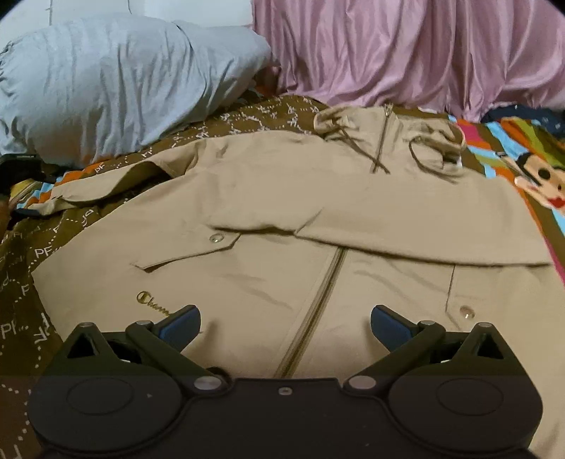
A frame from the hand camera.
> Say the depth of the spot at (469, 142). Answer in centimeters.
53.7 centimeters
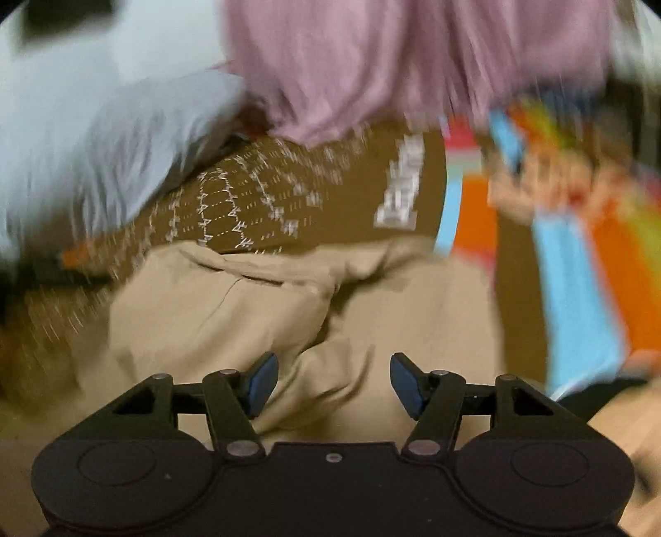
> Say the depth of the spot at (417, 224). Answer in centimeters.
44.5 centimeters
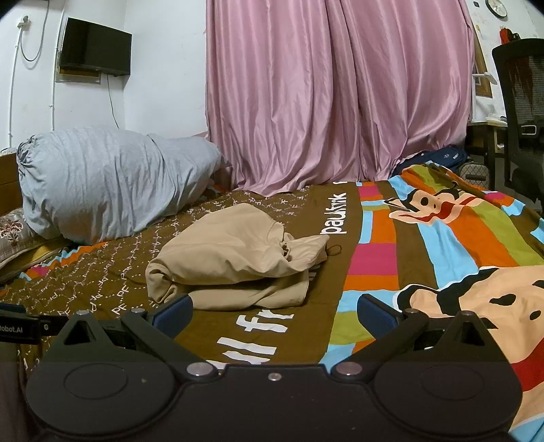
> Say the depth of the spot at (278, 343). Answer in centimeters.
26.8 centimeters
